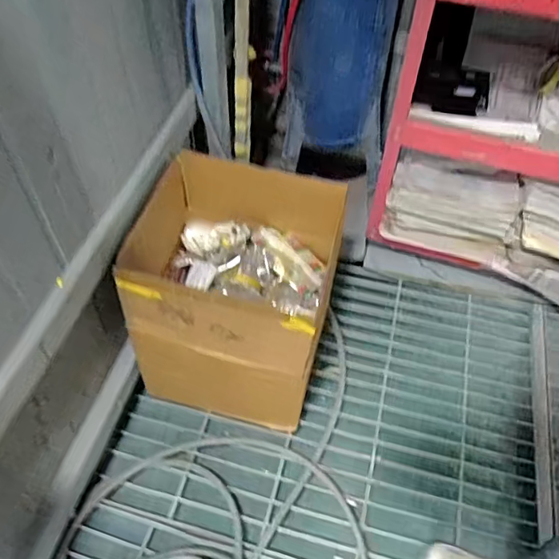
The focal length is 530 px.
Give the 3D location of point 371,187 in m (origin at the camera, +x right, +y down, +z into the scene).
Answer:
(0.246, -0.244, 1.401)

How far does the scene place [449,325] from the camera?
4.378ft

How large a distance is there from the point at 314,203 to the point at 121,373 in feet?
1.68

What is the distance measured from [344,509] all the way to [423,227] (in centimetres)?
64.6

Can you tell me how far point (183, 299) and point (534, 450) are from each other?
83.3cm

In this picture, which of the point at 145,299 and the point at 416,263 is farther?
the point at 416,263

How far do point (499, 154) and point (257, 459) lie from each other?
808mm

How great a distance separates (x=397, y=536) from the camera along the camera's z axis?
1029 millimetres

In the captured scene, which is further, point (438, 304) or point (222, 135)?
point (438, 304)

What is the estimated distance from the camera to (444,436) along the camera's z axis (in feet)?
3.77

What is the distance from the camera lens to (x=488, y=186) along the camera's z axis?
118.5cm

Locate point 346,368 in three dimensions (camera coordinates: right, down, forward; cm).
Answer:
(15.9, 21.2, 125.2)

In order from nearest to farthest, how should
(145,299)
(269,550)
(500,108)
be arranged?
(145,299)
(269,550)
(500,108)

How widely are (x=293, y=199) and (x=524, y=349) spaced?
0.69 m

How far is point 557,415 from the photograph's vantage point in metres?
1.19

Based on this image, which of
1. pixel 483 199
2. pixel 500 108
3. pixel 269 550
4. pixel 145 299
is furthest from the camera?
pixel 500 108

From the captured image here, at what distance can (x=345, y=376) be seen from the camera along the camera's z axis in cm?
123.7

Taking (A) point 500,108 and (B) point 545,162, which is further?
(A) point 500,108

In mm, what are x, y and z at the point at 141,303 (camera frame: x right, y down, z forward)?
(-237, 42, 903)

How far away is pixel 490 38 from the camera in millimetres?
1185

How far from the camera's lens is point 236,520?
3.414ft

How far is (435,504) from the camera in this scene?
3.494 ft

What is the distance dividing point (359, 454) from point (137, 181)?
724 mm
